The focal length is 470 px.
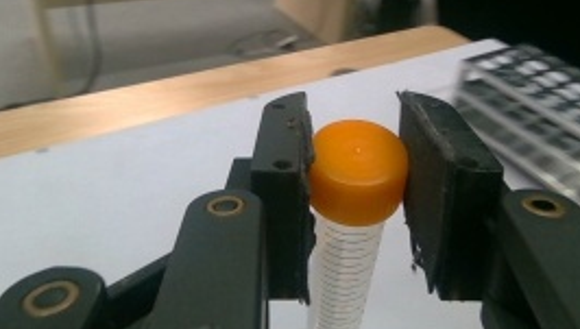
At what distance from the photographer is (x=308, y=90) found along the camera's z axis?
1.664 feet

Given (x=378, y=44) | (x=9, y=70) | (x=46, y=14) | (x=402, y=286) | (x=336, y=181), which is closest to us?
(x=336, y=181)

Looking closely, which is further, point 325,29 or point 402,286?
point 325,29

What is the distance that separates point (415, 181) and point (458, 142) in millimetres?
14

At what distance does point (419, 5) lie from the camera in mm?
1567

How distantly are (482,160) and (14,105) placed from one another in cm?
177.9

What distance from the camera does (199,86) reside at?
1.747 feet

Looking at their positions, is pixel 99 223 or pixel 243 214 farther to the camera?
pixel 99 223

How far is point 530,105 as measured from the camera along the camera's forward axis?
15.59 inches

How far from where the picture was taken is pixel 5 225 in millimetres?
333

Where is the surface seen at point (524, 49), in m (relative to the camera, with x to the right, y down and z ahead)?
(0.241, -0.118, 0.468)

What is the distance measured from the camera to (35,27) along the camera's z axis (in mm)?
1481

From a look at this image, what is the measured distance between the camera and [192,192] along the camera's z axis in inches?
14.79

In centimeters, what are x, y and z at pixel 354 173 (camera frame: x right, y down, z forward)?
(1.3, 0.2, 9.4)

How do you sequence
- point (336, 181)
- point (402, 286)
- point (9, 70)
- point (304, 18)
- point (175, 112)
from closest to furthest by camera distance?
1. point (336, 181)
2. point (402, 286)
3. point (175, 112)
4. point (9, 70)
5. point (304, 18)

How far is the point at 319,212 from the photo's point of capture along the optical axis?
10.0cm

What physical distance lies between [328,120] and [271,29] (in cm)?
183.9

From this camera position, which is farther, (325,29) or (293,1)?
(293,1)

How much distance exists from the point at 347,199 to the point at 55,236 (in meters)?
0.295

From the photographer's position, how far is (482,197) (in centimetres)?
7.7

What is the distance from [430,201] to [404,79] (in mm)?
486

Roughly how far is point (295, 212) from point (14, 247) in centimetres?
30.5

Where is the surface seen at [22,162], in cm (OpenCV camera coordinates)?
(-21.2, -0.2, 38.3)
